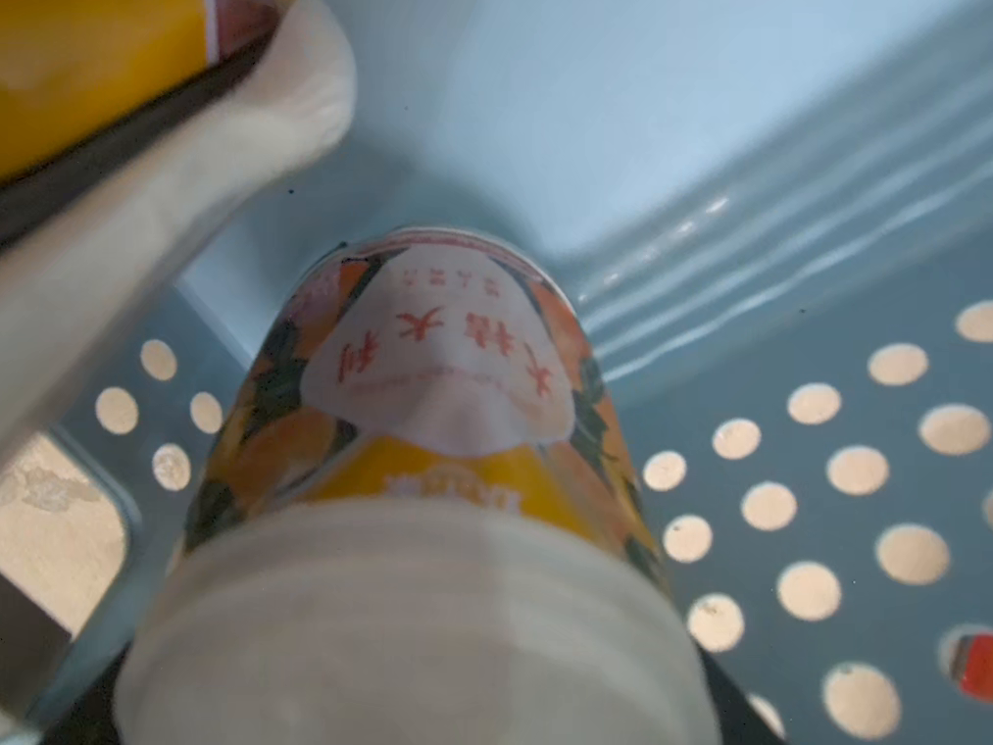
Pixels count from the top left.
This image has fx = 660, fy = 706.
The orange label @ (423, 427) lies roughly 4.4 centimeters from the fingertips.
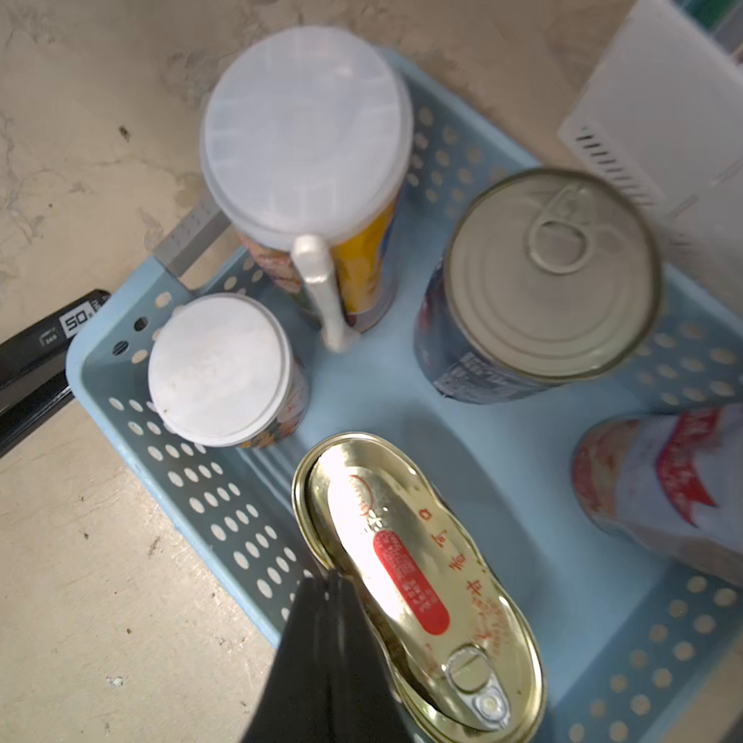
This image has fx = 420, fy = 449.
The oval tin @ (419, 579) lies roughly 11.5 centimeters from the fingertips.
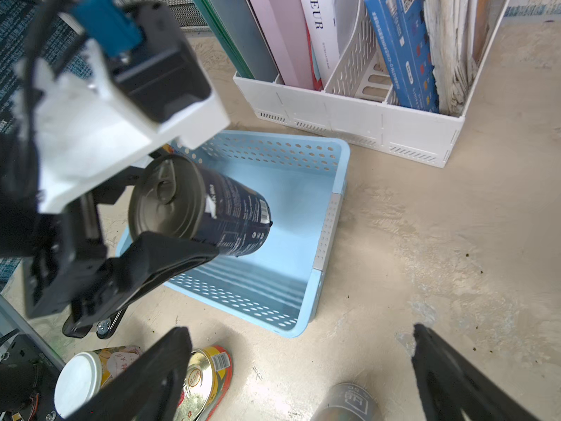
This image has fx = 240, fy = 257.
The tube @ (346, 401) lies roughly 17.7 centimeters from the fingertips.
